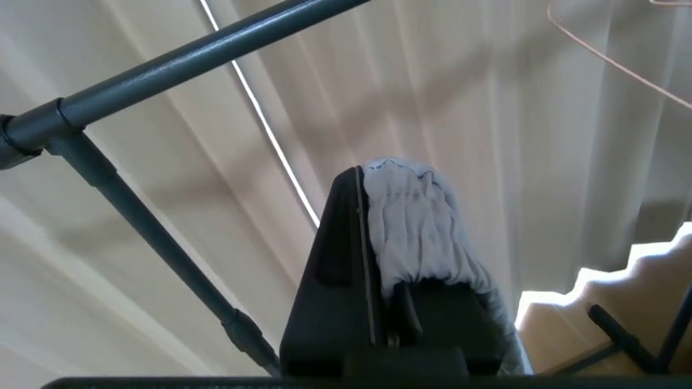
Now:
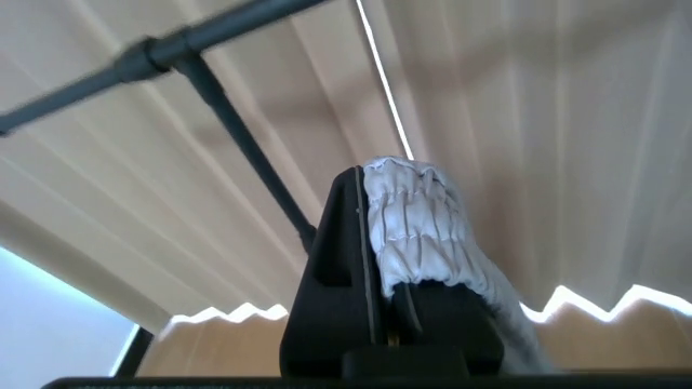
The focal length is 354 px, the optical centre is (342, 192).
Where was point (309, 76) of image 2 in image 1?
[197, 154]
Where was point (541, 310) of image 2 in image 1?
hidden
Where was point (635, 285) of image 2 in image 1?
[523, 292]
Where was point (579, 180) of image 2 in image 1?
[462, 210]
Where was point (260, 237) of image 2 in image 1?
[157, 349]
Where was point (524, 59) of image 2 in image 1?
[397, 114]
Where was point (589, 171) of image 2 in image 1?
[468, 200]
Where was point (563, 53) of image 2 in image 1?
[425, 106]
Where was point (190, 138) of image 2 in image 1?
[51, 247]
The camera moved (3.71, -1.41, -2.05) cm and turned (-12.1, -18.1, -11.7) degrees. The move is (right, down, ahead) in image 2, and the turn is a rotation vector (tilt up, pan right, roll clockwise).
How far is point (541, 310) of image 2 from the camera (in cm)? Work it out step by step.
In image 1: hidden, so can't triangulate
Estimated depth ≈ 103.7 cm
